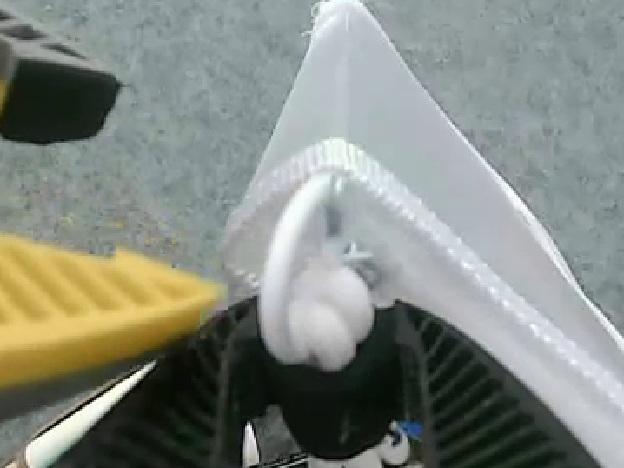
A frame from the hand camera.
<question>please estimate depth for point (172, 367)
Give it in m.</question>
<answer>0.112m</answer>
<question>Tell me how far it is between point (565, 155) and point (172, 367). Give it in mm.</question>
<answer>275mm</answer>
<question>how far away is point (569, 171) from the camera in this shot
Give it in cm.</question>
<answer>34.4cm</answer>
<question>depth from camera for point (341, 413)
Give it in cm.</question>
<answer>12.1cm</answer>
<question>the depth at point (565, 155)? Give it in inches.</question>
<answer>13.7in</answer>
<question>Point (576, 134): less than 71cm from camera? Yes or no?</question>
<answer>yes</answer>
